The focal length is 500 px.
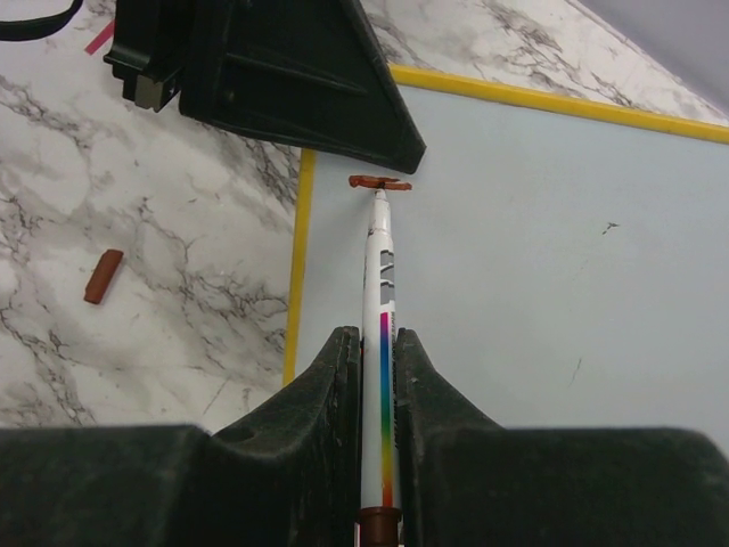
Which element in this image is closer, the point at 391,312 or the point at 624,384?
the point at 391,312

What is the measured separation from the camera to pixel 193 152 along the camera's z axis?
16.71 inches

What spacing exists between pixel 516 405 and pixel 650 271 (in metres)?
0.106

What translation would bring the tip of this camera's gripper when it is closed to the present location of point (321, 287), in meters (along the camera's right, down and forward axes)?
(-0.024, -0.013, 0.081)

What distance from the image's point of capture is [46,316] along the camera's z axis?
1.199 ft

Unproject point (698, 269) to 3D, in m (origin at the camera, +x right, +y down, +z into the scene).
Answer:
(0.160, -0.002, 0.224)

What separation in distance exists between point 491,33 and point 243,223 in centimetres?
34.0

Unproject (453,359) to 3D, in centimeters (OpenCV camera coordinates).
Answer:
(4.8, 4.5, 25.8)

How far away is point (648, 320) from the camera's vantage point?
239 millimetres

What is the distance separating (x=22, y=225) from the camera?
384 mm

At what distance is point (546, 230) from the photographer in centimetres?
21.6

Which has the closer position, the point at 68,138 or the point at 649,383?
the point at 649,383

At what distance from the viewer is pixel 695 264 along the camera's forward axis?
8.79 inches

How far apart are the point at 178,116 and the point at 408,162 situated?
0.313 m

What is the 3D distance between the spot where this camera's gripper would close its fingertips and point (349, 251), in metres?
0.079

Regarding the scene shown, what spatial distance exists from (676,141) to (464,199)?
9.0cm

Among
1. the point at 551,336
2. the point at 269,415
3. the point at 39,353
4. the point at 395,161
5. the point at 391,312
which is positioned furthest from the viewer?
the point at 39,353

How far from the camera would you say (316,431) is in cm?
7.5

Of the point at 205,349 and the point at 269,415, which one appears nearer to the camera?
the point at 269,415

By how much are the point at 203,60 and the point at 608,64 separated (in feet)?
1.742

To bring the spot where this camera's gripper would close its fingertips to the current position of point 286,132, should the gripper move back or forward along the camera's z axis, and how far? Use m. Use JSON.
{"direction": "forward", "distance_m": 0.027}

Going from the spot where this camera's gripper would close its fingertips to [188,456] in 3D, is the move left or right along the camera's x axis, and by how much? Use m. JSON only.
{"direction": "left", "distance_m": 0.017}

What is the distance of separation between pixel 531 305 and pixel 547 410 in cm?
8.3

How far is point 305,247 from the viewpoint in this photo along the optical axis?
0.219 m

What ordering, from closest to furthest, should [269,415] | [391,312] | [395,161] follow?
[269,415] → [391,312] → [395,161]

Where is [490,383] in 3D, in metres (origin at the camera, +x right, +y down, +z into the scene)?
(0.070, 0.061, 0.269)

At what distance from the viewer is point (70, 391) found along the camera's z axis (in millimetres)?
352
